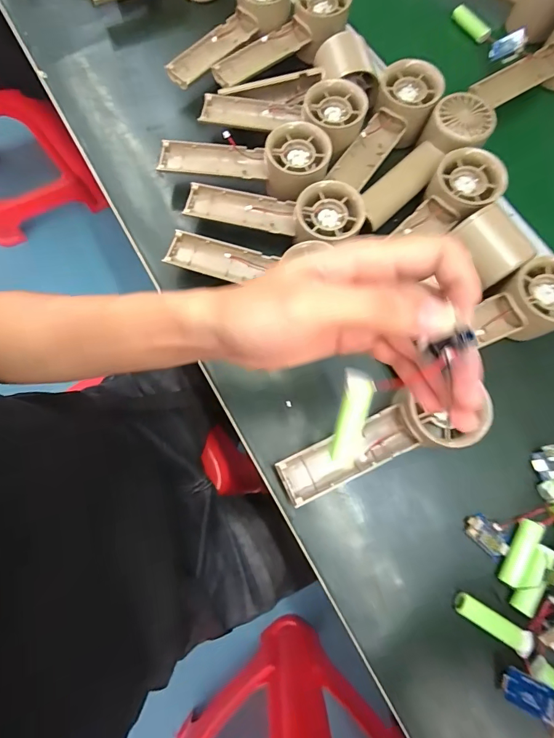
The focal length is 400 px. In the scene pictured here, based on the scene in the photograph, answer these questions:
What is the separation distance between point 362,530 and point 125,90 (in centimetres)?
50.3

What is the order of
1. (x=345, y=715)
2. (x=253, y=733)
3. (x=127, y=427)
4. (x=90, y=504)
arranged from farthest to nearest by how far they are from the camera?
(x=253, y=733) > (x=345, y=715) > (x=127, y=427) > (x=90, y=504)

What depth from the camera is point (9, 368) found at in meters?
0.294

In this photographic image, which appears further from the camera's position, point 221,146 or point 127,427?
point 127,427

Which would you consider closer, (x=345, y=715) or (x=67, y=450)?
(x=67, y=450)

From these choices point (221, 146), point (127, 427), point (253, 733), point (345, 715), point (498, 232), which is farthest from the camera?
point (253, 733)

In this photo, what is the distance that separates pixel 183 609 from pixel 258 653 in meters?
0.661

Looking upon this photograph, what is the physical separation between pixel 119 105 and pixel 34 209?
0.921 metres

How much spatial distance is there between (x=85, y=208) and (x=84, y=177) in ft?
0.474

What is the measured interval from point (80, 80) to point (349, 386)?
476 mm

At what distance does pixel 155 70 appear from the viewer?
425mm

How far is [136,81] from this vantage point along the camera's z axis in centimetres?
42.0

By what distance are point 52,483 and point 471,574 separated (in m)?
0.371

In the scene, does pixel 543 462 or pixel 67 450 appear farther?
pixel 67 450

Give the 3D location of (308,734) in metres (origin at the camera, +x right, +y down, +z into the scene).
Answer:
(0.057, 0.680, 0.807)

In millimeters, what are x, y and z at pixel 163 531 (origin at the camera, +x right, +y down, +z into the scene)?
(-123, 172, 439)

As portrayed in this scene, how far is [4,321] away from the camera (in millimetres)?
273

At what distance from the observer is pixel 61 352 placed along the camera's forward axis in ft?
0.896

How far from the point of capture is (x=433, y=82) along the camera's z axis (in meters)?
0.359

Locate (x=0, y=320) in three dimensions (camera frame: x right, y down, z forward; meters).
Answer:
(-0.197, -0.036, 0.274)

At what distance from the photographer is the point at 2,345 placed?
0.278 meters

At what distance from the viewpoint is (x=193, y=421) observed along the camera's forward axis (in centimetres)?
53.0

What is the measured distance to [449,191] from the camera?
0.335 meters
